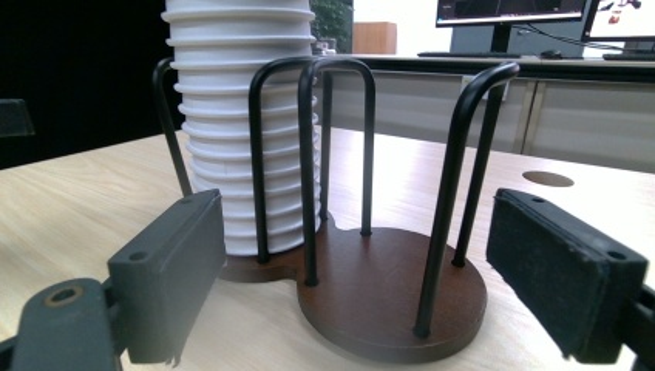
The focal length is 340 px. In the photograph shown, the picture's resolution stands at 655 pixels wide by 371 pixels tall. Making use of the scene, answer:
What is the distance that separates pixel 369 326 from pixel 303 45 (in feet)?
0.504

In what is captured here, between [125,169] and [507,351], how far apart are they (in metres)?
0.418

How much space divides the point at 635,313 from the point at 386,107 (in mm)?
1543

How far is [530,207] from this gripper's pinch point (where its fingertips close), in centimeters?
5.1

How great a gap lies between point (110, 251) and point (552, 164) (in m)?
0.479

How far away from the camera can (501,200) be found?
9.4cm

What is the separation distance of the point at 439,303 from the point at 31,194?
39.5cm

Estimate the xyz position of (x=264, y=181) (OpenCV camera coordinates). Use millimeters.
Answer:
(-36, -2, 195)

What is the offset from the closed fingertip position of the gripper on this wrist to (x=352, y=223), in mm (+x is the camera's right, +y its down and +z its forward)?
(13, 25, 167)

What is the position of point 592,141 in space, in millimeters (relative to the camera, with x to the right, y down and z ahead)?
(941, -155, 1180)

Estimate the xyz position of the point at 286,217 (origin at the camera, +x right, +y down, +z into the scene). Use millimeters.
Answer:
(-25, 20, 210)

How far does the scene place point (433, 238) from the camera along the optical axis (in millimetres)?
137

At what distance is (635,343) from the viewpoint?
0.065m

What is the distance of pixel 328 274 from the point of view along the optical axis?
19.8 centimetres

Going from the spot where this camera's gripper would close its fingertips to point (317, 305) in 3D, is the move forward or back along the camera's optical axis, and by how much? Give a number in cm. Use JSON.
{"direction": "forward", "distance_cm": 6.3}

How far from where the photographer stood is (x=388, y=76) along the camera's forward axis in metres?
1.505

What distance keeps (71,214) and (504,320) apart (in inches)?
13.60

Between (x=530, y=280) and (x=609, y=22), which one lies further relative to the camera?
(x=609, y=22)

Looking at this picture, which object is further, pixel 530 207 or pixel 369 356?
pixel 369 356

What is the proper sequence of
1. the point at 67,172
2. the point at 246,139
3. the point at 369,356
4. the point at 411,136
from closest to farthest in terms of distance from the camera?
the point at 369,356
the point at 246,139
the point at 67,172
the point at 411,136

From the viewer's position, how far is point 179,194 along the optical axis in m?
0.334

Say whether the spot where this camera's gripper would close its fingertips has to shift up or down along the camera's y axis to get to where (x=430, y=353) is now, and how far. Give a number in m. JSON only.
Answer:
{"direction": "down", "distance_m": 0.069}

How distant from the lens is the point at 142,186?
0.351 m

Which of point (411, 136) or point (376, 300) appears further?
point (411, 136)

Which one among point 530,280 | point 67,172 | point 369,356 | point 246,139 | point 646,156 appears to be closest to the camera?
point 530,280

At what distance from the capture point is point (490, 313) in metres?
0.183

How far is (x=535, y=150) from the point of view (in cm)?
129.2
